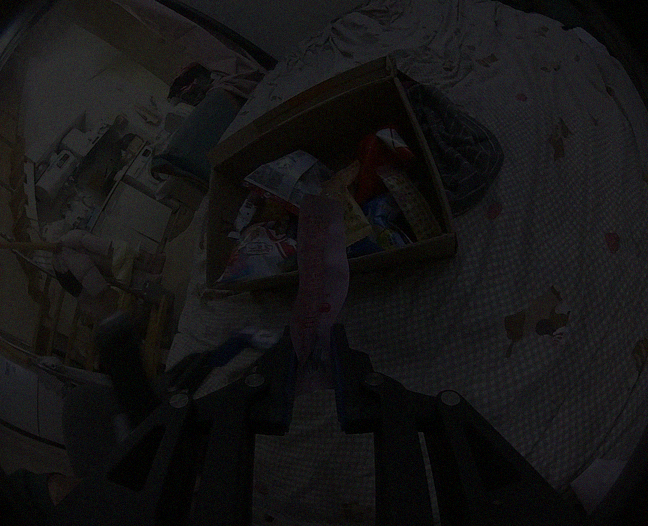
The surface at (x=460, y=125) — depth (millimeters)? 220 millimetres.
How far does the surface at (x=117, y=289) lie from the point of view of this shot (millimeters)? 1291 millimetres.
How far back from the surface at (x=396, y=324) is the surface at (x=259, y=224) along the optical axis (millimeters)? 65 millimetres.
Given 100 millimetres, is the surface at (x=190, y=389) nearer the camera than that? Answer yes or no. No.
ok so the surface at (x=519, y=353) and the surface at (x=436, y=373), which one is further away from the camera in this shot The surface at (x=436, y=373).
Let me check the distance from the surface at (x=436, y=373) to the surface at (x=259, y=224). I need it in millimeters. 252 millimetres.
